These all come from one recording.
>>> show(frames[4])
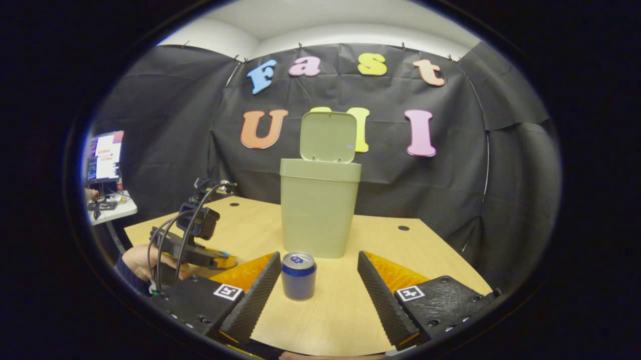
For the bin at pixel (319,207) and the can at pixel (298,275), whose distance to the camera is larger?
The bin
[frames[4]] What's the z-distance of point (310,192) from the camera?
37.6 cm
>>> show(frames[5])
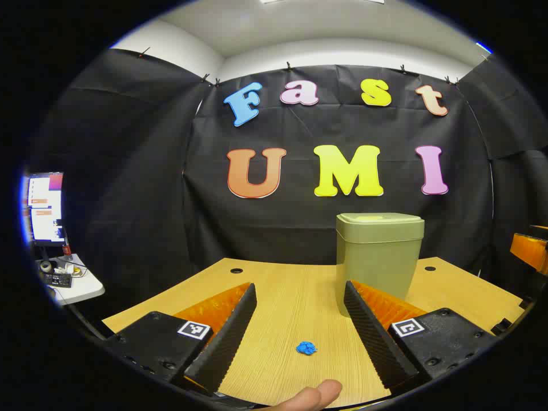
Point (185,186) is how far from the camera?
88.7 cm
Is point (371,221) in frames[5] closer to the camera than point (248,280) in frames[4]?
No
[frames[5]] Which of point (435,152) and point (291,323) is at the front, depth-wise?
Point (291,323)
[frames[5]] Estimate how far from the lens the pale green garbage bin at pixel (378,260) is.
29.9 cm
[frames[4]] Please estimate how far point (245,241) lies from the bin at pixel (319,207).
29.0 cm
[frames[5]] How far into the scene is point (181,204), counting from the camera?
86.7 cm
